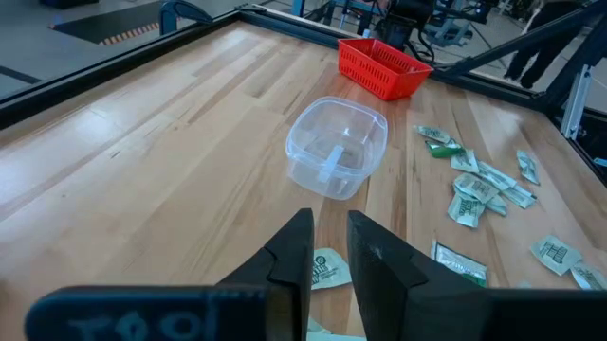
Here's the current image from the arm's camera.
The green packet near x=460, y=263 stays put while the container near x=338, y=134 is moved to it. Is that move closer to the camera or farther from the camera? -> closer
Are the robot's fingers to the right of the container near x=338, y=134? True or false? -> false
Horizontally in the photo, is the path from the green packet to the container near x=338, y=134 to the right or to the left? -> left
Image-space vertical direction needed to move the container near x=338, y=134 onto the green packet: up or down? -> down
